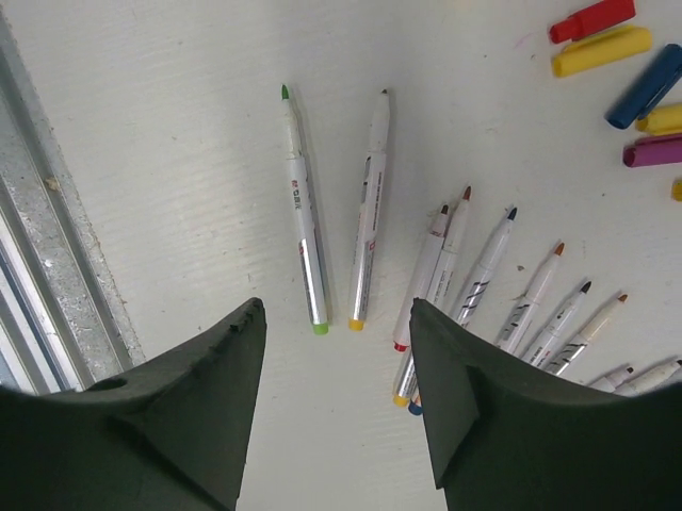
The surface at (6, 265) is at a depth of 243 mm.
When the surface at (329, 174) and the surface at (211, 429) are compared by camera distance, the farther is the surface at (329, 174).
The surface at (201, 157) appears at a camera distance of 222 mm.
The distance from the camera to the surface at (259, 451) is 271 mm.
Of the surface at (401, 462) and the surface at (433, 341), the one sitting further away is the surface at (401, 462).
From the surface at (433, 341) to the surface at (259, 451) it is 206 mm.
